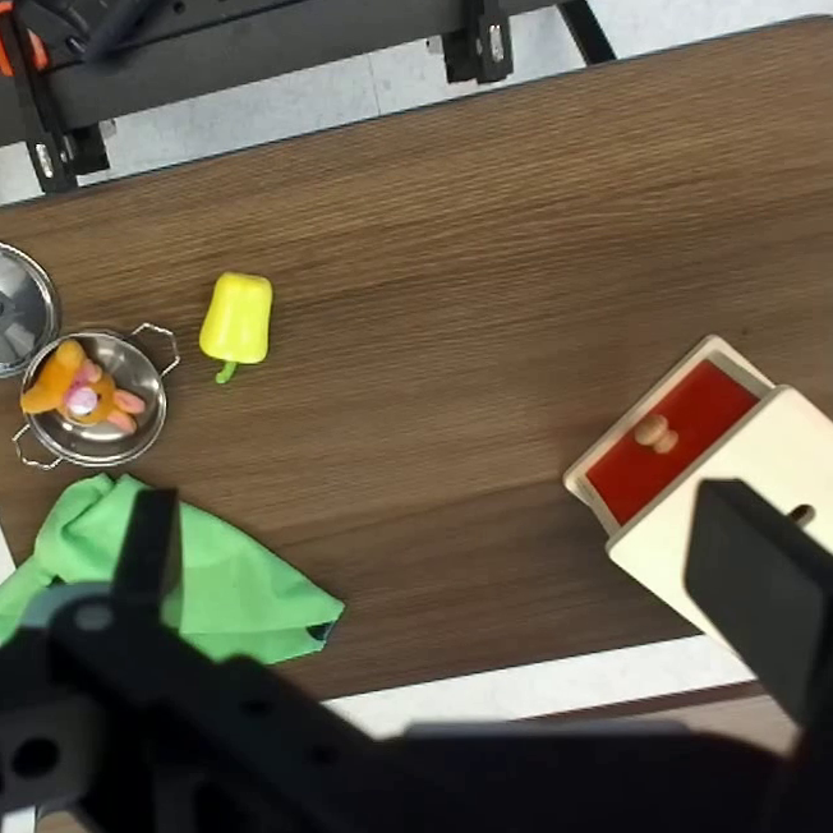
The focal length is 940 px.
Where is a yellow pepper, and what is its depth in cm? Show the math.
Pixel: (238, 309)
Endpoints: (201, 326), (268, 332)
Size in the image = √((268 - 201)² + (332 - 326)²) = 67 px
Physical size ≈ 4.4 cm
Distance from the camera = focal length × physical size / size in the image = 940 × 4.4 / 67 = 61.7 cm
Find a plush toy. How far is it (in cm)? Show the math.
Pixel: (73, 390)
Endpoints: (41, 370), (132, 432)
Size in the image = √((132 - 41)² + (432 - 370)²) = 110 px
Physical size ≈ 7.8 cm
Distance from the camera = focal length × physical size / size in the image = 940 × 7.8 / 110 = 66.7 cm
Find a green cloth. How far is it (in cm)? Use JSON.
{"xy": [244, 607], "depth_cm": 71.1}
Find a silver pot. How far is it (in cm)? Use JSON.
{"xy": [84, 443], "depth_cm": 68.3}
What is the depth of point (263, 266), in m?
0.636
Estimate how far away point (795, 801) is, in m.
0.075
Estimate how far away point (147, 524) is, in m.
0.140
